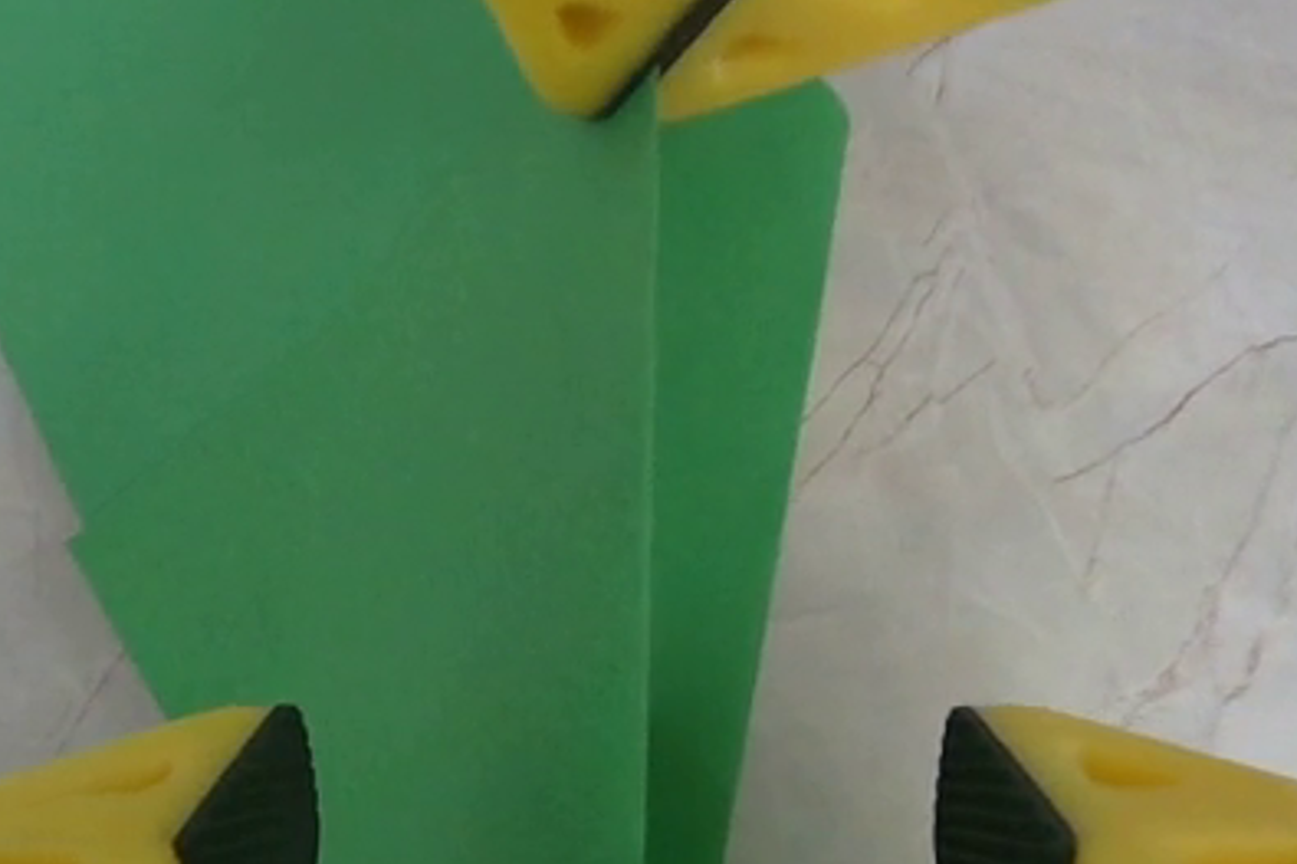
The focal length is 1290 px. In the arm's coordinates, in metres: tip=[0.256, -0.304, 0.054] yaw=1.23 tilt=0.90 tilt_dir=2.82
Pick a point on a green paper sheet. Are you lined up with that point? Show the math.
Green paper sheet: pixel (313, 287)
Spot straight below the gripper: (630, 805)
Error right in the image ≈ -0.034 m
Error up in the image ≈ 0.053 m
Image right, in the arm's axes = (cos(yaw), sin(yaw)) = (cos(1.23), sin(1.23)) = (0.334, 0.942)
Image up, in the arm's axes = (-sin(yaw), cos(yaw)) = (-0.942, 0.334)
Move = error right · image right + error up · image up = -0.034 · (0.334, 0.942) + 0.053 · (-0.942, 0.334) = (-0.061, -0.014) m
Goal = tip + move = (0.256, -0.304) + (-0.061, -0.014) = (0.195, -0.318) m
Length of the move = √((-0.061)² + (-0.014)²) = 0.063 m
Lined up (within 0.02 m)? 0.063 ≥ 0.02, so no
